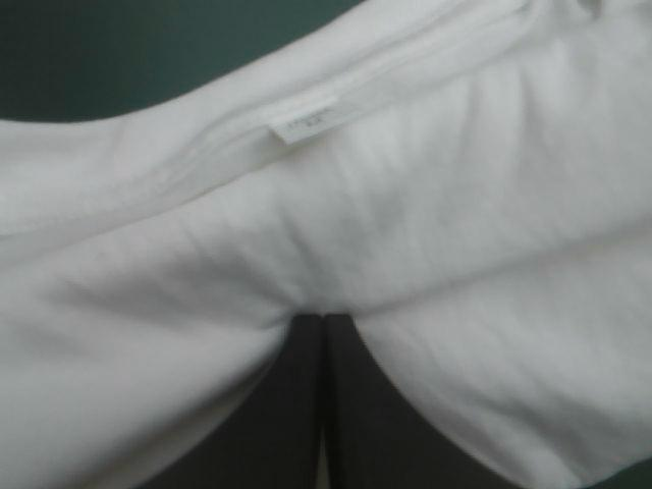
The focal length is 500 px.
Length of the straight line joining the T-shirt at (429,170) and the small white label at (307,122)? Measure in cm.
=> Around 3.2 cm.
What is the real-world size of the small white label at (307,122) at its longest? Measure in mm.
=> Around 20 mm.
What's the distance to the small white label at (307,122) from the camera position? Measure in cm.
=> Around 11.8 cm.
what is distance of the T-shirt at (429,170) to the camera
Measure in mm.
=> Around 123 mm.
